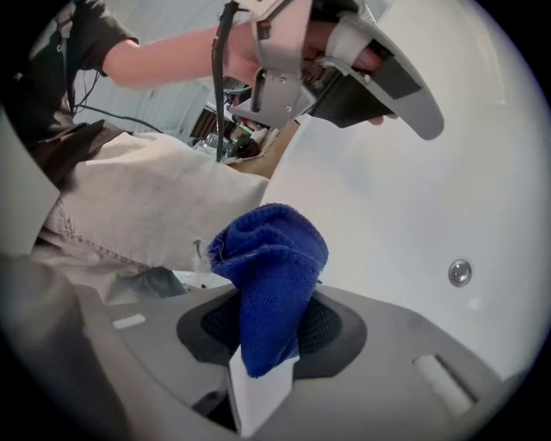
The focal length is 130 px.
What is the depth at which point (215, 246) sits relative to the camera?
7.9cm

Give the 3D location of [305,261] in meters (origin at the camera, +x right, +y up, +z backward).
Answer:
(0.017, -0.025, -0.073)

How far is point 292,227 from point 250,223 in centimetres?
2.9

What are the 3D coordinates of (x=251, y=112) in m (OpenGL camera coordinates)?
(-0.022, 0.099, -0.100)

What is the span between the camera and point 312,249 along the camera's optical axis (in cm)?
8.9

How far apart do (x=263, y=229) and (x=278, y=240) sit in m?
0.01

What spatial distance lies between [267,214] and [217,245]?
0.127 feet

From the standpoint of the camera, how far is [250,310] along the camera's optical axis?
0.07 meters

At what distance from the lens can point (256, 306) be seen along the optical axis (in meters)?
0.07

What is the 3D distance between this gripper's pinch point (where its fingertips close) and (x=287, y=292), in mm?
43

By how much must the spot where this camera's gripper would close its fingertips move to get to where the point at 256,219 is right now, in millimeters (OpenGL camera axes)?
(-6, 53, 21)

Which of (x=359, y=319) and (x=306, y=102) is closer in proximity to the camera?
(x=359, y=319)

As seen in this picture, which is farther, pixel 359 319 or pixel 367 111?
pixel 367 111

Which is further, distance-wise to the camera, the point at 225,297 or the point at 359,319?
the point at 225,297

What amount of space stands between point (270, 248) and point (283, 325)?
0.166 ft

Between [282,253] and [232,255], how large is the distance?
0.03 m

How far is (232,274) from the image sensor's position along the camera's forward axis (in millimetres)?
74

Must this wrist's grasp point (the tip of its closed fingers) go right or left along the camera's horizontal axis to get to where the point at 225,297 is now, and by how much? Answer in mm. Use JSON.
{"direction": "left", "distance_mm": 26}

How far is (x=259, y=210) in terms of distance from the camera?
0.286ft

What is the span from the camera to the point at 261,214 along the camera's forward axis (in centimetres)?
8.7

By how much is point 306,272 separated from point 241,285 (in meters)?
0.04

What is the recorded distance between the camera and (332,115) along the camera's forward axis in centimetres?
9.7

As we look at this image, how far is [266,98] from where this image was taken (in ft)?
0.28

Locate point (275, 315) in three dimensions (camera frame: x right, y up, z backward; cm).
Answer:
(0.0, -5.8, -6.7)
